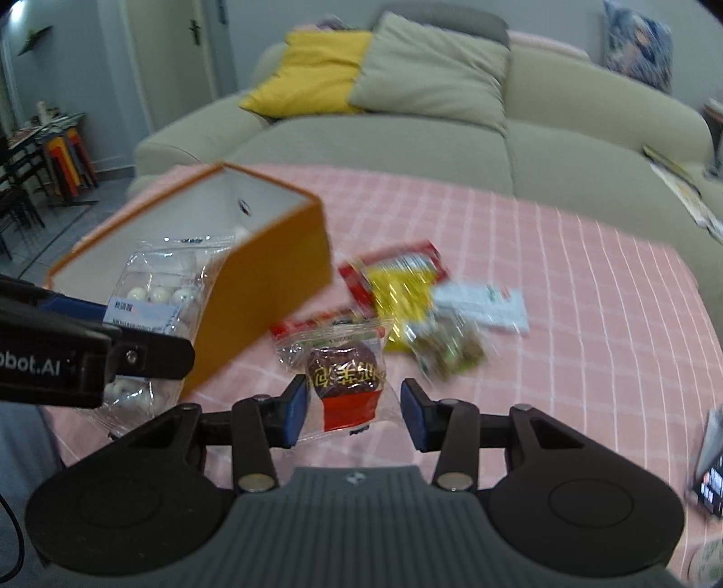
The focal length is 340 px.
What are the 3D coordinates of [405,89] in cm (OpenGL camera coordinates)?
(13.1, 59.9, -79.5)

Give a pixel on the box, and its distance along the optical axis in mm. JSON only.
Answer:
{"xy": [266, 280], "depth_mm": 318}

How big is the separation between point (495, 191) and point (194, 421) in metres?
0.619

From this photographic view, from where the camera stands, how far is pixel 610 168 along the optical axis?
2.110 feet

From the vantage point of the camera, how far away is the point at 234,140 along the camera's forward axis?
2.814 feet

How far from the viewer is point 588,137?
2.641ft

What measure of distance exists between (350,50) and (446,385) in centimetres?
108.0

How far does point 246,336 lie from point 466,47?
1059 mm

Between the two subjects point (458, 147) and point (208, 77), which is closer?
point (458, 147)

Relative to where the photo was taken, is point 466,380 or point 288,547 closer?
point 288,547

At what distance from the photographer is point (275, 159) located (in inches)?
28.17

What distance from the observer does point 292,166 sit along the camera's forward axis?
669mm

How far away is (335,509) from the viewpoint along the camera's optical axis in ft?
0.154

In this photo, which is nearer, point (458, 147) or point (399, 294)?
point (399, 294)

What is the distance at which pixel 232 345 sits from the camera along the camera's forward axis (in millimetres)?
323

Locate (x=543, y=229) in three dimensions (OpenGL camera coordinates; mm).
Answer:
(285, 117, -458)

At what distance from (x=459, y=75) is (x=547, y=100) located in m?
0.358

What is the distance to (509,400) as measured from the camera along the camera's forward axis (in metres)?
0.280

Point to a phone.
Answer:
[710, 480]
